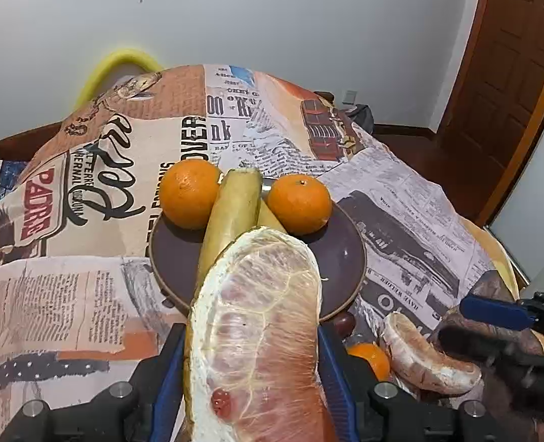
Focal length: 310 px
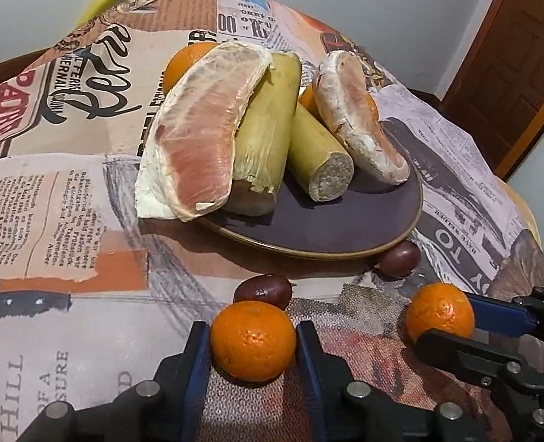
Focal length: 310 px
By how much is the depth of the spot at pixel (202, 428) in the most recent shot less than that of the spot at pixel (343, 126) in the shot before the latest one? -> 18.5 inches
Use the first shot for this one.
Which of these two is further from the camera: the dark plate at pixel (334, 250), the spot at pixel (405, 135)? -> the spot at pixel (405, 135)
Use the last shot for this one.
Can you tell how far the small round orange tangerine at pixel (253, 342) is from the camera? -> 4.0 inches
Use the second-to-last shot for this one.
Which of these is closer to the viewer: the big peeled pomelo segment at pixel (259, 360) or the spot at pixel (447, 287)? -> the big peeled pomelo segment at pixel (259, 360)
